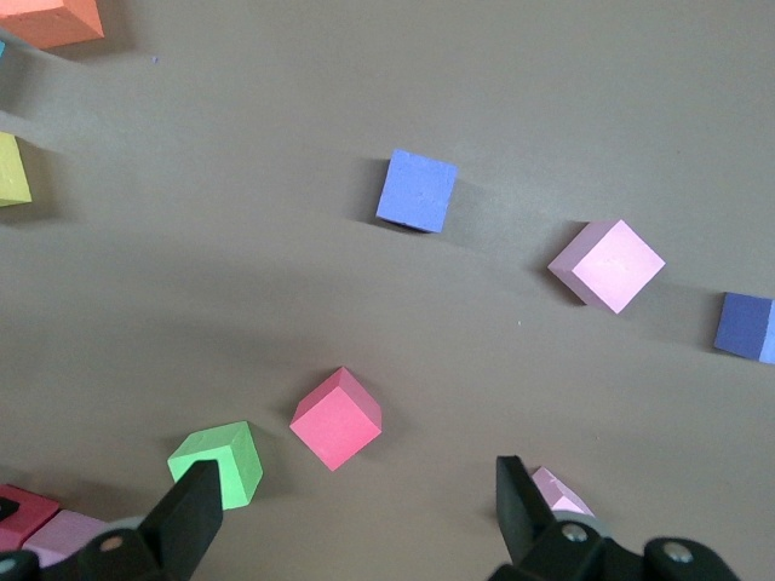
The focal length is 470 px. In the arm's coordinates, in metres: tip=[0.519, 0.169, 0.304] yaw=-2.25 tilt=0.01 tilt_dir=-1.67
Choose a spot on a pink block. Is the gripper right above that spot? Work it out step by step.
Pink block: pixel (337, 418)
Where the gripper would land: (374, 317)
Error right in the picture ~ -0.034 m
Error up in the picture ~ -0.081 m
Picture right, in the arm's axes = (cos(yaw), sin(yaw)) = (cos(-2.25), sin(-2.25)) = (-0.628, -0.778)
Picture up, in the arm's axes = (-sin(yaw), cos(yaw)) = (0.778, -0.628)
Move = error right * picture right + error up * picture up = -0.034 * (-0.628, -0.778) + (-0.081) * (0.778, -0.628) = (-0.042, 0.077) m
Goal = tip + move = (0.519, 0.169) + (-0.042, 0.077) = (0.477, 0.246) m
Distance to move = sqrt((-0.042)**2 + 0.077**2) = 0.088 m
Lined up (within 0.02 m)? 0.088 >= 0.02, so no
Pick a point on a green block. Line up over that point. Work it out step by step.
Green block: pixel (227, 444)
Where the gripper would land: (374, 317)
Error right in the picture ~ -0.134 m
Error up in the picture ~ -0.106 m
Picture right, in the arm's axes = (cos(yaw), sin(yaw)) = (cos(-2.25), sin(-2.25)) = (-0.628, -0.778)
Picture up, in the arm's axes = (-sin(yaw), cos(yaw)) = (0.778, -0.628)
Move = error right * picture right + error up * picture up = -0.134 * (-0.628, -0.778) + (-0.106) * (0.778, -0.628) = (0.002, 0.171) m
Goal = tip + move = (0.519, 0.169) + (0.002, 0.171) = (0.521, 0.340) m
Distance to move = sqrt(0.002**2 + 0.171**2) = 0.171 m
Lined up to begin with (within 0.02 m)? 0.171 >= 0.02, so no
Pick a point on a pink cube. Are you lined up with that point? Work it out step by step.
Pink cube: pixel (561, 499)
Where the gripper would land: (374, 317)
Error right in the picture ~ 0.174 m
Error up in the picture ~ -0.166 m
Picture right, in the arm's axes = (cos(yaw), sin(yaw)) = (cos(-2.25), sin(-2.25)) = (-0.628, -0.778)
Picture up, in the arm's axes = (-sin(yaw), cos(yaw)) = (0.778, -0.628)
Move = error right * picture right + error up * picture up = 0.174 * (-0.628, -0.778) + (-0.166) * (0.778, -0.628) = (-0.238, -0.031) m
Goal = tip + move = (0.519, 0.169) + (-0.238, -0.031) = (0.281, 0.138) m
Distance to move = sqrt((-0.238)**2 + (-0.031)**2) = 0.240 m
Lined up (within 0.02 m)? 0.240 >= 0.02, so no
